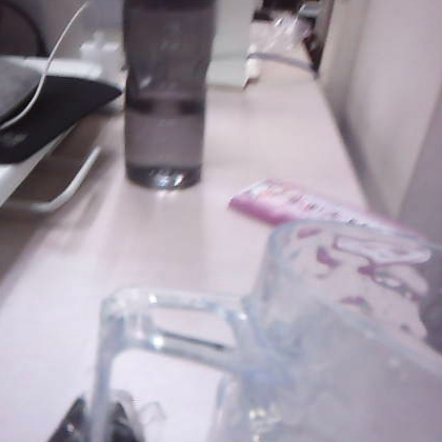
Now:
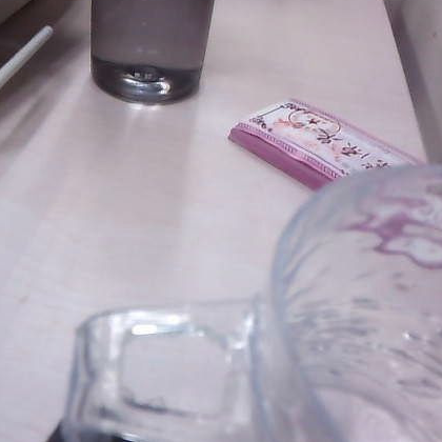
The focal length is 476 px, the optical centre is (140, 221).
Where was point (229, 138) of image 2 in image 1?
[229, 206]
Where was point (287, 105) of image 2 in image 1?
[266, 182]
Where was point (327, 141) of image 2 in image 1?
[296, 202]
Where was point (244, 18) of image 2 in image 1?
[226, 128]
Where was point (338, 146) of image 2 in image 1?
[303, 205]
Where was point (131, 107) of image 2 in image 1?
[157, 194]
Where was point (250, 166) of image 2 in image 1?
[246, 223]
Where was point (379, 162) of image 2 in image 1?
[332, 212]
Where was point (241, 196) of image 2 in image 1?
[242, 241]
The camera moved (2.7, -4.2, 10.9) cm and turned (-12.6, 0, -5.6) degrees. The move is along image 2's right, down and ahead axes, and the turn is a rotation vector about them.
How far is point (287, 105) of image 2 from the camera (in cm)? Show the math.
In image 1: (266, 182)
Lens distortion: small
Without the rotation = (266, 182) rotated by (12.6, 0, 5.6) degrees = (280, 86)
Parallax in y = 86 − 105 = -19 px
Pixels from centre = 86 − 221 = -135 px
Depth = (focal length × move down − pixels from centre × move ahead) ÷ parallax = (476 × (-4.2) − (-135) × 10.9) ÷ (-19) = (-1999.2 − (-1471.5)) ÷ (-19) = -527.7 ÷ (-19) = 27.8 cm
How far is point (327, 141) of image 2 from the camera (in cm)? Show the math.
In image 1: (296, 202)
Lens distortion: small
Without the rotation = (296, 202) rotated by (12.6, 0, 5.6) degrees = (307, 111)
Parallax in y = 111 − 141 = -30 px
Pixels from centre = 111 − 221 = -110 px
Depth = (focal length × move down − pixels from centre × move ahead) ÷ parallax = (476 × (-4.2) − (-110) × 10.9) ÷ (-30) = (-1999.2 − (-1199)) ÷ (-30) = -800.2 ÷ (-30) = 26.7 cm
